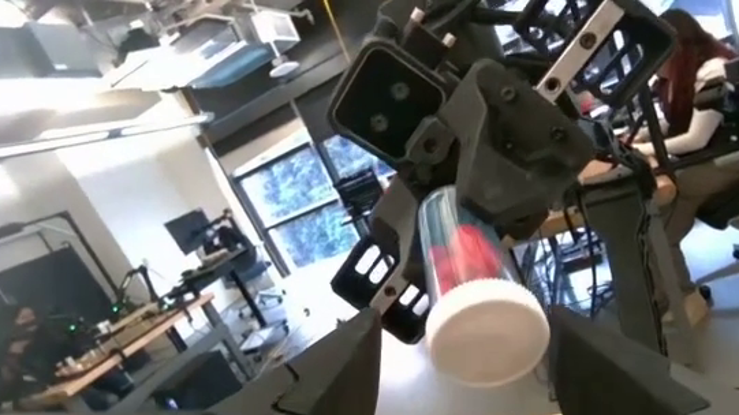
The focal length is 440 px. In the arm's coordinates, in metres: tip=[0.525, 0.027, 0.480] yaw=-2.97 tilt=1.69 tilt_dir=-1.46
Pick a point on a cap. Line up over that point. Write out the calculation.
Cap: pixel (485, 328)
Where the gripper would land: (461, 327)
Offset right in the image ≈ 0.006 m
Offset up in the image ≈ -0.014 m
Image right, in the arm's axes = (cos(yaw), sin(yaw)) = (cos(-2.97), sin(-2.97)) = (-0.985, -0.171)
Image up, in the arm's axes = (-sin(yaw), cos(yaw)) = (0.171, -0.985)
Move = offset right × image right + offset up × image up = 0.006 × (-0.985, -0.171) + (-0.014) × (0.171, -0.985) = (-0.008, 0.013) m
Target = tip + move = (0.525, 0.027) + (-0.008, 0.013) = (0.517, 0.040) m
Length of the move = √((-0.008)² + 0.013²) = 0.015 m
Lined up to begin with (within 0.02 m)? 0.015 < 0.02, so yes
